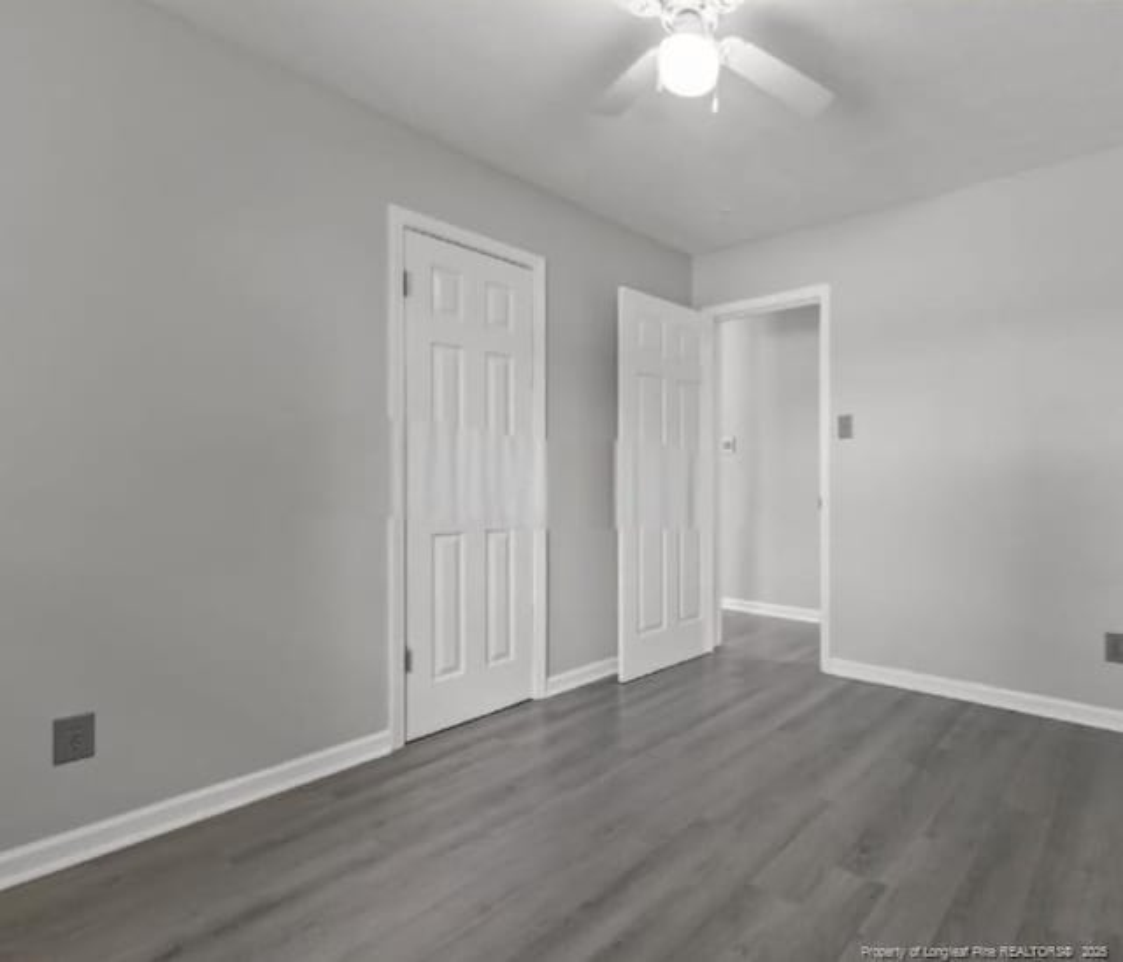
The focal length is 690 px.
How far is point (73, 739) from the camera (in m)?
1.952
